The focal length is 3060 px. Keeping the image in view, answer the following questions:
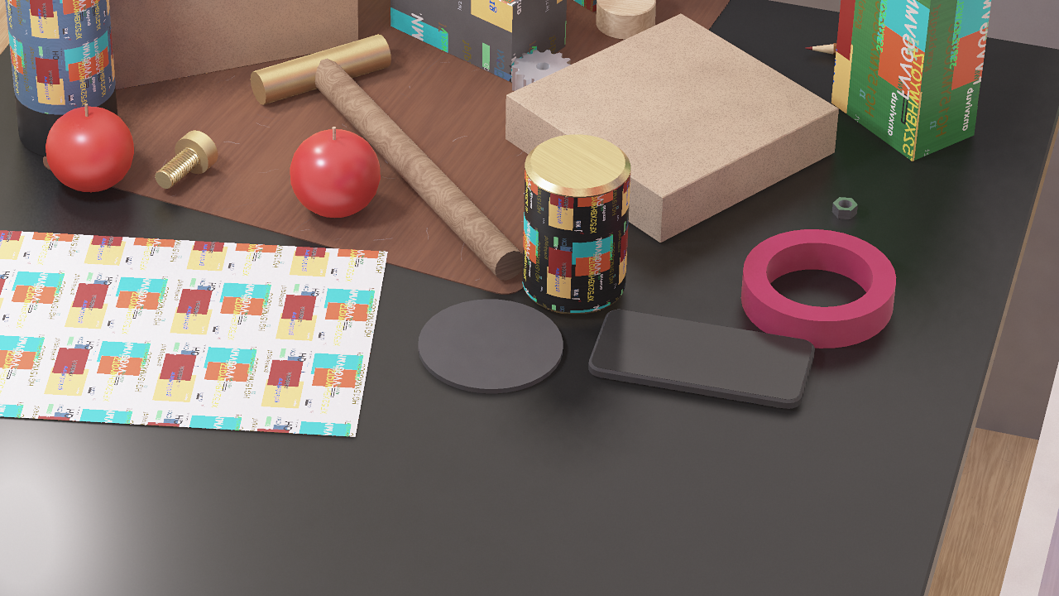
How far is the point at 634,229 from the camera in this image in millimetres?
2257

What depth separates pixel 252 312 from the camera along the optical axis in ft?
7.111

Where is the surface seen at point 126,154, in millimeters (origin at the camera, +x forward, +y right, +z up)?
(2259, -297, 106)

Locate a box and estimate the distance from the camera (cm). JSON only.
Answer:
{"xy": [680, 121], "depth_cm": 229.5}

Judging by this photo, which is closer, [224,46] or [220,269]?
[220,269]

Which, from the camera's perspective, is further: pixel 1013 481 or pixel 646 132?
pixel 1013 481

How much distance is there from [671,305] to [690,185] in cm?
10.1

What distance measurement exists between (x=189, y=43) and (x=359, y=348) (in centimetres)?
37.3

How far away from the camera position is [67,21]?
7.356 feet

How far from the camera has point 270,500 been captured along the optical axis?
201.0cm

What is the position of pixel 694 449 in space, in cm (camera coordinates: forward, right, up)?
(205.9, 11.1, -10.2)

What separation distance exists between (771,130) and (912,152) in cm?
11.9

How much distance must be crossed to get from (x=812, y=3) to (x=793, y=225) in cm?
61.6

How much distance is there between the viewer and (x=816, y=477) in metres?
2.039

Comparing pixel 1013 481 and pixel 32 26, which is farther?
pixel 1013 481

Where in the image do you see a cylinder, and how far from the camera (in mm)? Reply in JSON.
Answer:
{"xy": [625, 16], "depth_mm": 2446}

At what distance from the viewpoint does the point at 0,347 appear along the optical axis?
2131 mm

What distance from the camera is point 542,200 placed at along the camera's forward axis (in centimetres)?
211.8

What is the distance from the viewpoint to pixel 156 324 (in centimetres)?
215.4
